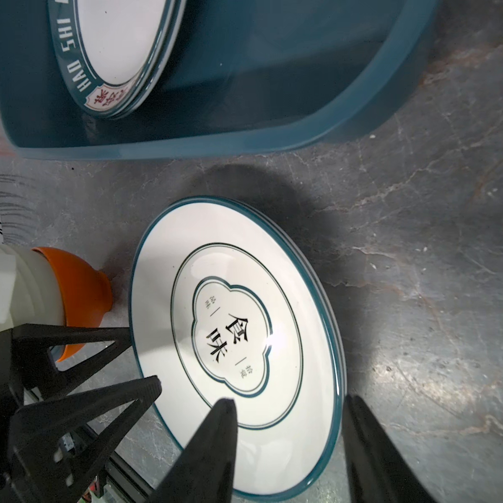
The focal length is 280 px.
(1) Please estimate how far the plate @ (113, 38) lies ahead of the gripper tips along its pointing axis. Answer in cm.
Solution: 23 cm
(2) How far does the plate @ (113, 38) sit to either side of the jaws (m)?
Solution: left: 0.14 m
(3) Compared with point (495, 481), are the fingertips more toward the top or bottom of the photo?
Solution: top
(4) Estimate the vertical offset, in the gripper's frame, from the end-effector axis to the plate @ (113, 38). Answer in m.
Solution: up: 0.13 m
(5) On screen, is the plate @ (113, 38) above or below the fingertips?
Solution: above
